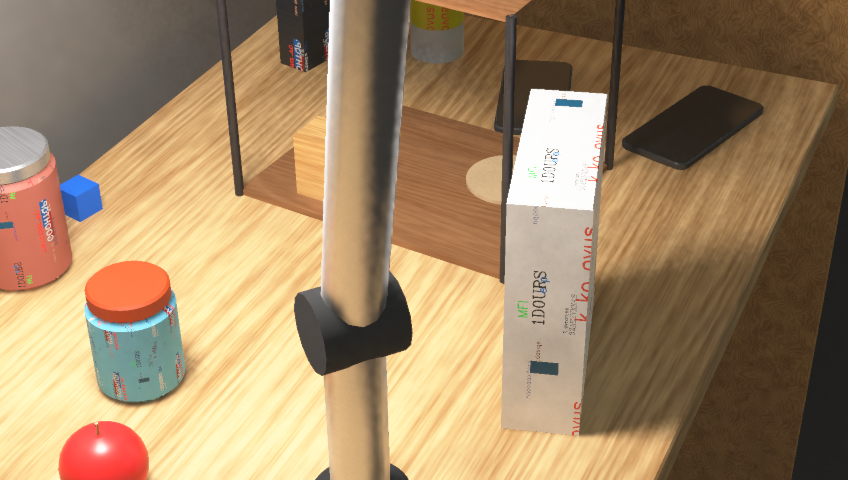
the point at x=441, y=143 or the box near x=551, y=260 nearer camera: the box near x=551, y=260
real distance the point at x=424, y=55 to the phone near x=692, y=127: 0.3 m
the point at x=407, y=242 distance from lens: 1.3 m
